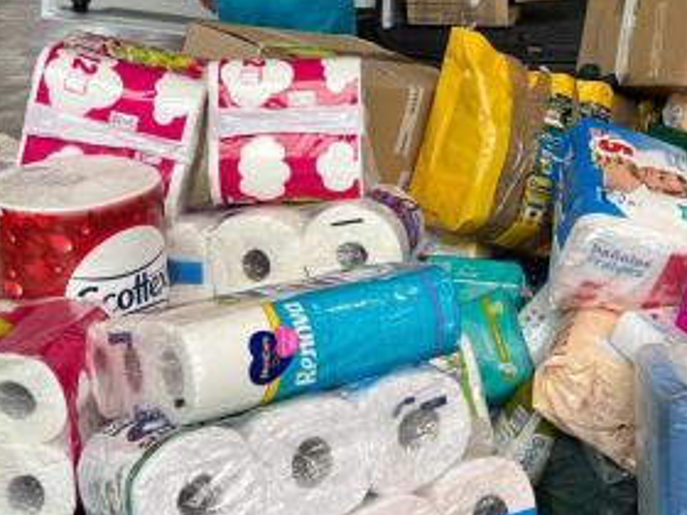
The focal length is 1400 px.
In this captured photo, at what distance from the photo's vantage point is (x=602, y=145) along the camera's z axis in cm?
256

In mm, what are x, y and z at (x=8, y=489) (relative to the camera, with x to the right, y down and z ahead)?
(-365, 254, 1657)

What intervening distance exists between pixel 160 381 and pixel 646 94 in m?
1.93

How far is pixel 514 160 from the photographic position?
2.75 m

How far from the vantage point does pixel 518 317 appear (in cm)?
256

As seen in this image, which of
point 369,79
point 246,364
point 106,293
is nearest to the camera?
point 246,364

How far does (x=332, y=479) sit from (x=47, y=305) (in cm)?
43

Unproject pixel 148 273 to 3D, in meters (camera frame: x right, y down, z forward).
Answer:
(-0.26, 0.02, 1.98)

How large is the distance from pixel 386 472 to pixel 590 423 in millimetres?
751

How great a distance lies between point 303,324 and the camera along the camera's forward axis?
165cm

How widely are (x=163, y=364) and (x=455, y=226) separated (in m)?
1.28

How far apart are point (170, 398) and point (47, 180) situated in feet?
1.74

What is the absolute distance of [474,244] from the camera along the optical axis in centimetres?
286

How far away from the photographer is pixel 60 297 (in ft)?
6.11

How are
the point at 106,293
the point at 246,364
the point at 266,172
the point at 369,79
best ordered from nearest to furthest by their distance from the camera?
the point at 246,364, the point at 106,293, the point at 266,172, the point at 369,79

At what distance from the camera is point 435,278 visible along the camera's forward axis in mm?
1810

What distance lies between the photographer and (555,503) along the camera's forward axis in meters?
2.44

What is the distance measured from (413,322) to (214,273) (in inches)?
22.4

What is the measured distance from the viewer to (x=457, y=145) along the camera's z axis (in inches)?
109

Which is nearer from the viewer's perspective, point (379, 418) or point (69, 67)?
point (379, 418)

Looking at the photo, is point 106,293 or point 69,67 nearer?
point 106,293

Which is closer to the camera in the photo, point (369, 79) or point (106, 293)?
point (106, 293)

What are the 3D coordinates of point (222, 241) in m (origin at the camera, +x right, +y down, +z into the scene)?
(-0.18, -0.03, 2.24)
